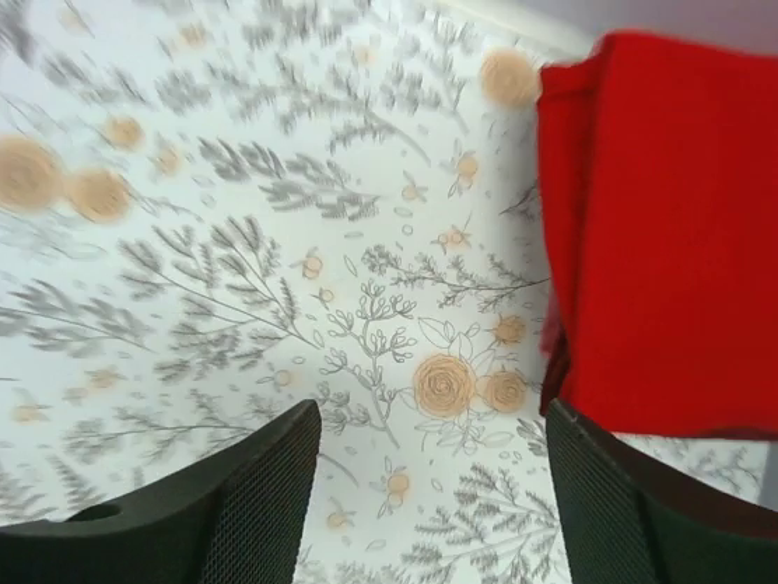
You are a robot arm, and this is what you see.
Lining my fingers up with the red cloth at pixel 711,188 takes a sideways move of 14.0 cm to the right.
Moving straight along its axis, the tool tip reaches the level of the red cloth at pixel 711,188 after 15.7 cm.
